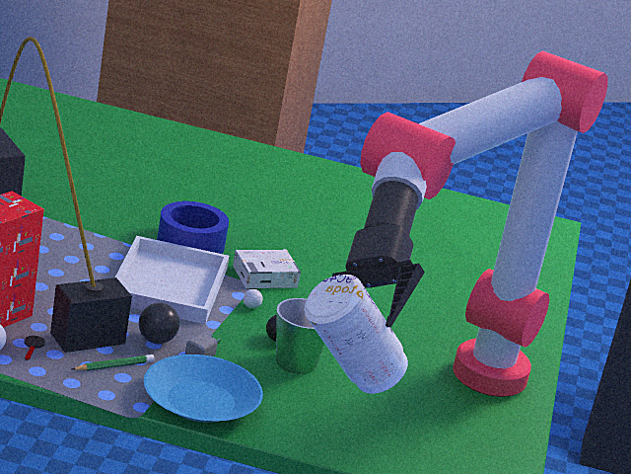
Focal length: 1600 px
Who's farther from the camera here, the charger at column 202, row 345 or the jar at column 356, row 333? charger
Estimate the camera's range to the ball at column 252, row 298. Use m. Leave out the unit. 2.33
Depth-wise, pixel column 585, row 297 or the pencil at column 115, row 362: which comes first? pencil at column 115, row 362
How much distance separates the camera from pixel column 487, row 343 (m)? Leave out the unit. 2.24
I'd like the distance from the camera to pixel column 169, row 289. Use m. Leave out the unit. 2.35
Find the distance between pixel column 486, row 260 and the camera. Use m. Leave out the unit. 2.63
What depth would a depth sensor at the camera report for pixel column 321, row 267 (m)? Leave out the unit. 2.50
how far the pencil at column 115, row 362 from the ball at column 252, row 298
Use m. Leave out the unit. 0.27
